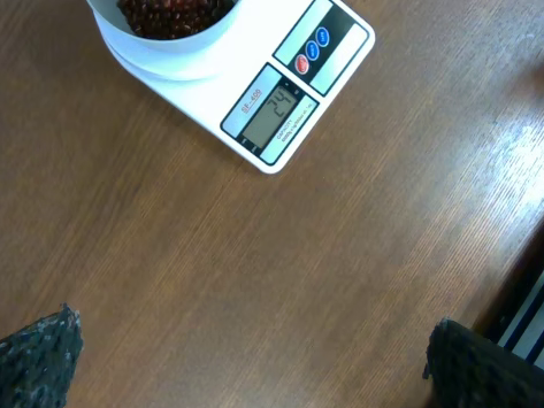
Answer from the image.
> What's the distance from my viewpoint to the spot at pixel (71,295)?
31.9 centimetres
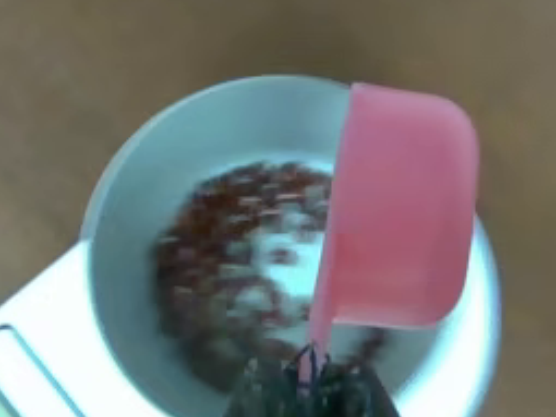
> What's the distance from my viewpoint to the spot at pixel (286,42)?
34.6 centimetres
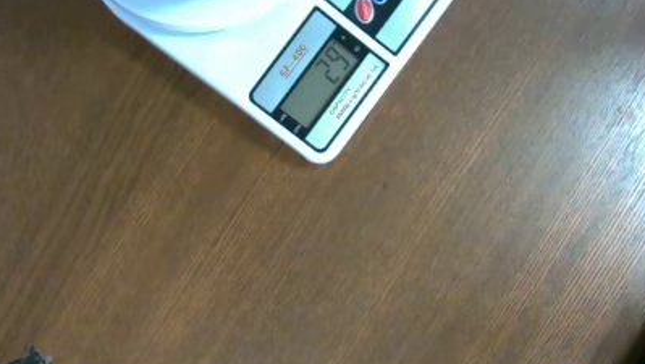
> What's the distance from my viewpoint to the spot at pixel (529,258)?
32.7 centimetres
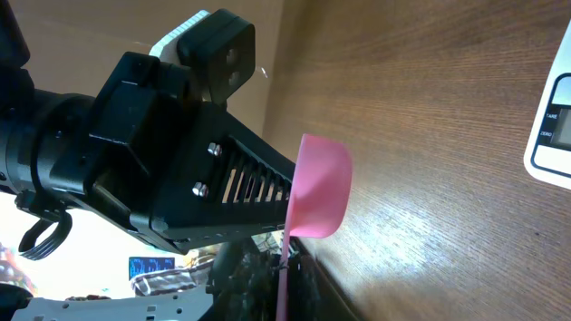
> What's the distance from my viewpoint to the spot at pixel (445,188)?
26.0 centimetres
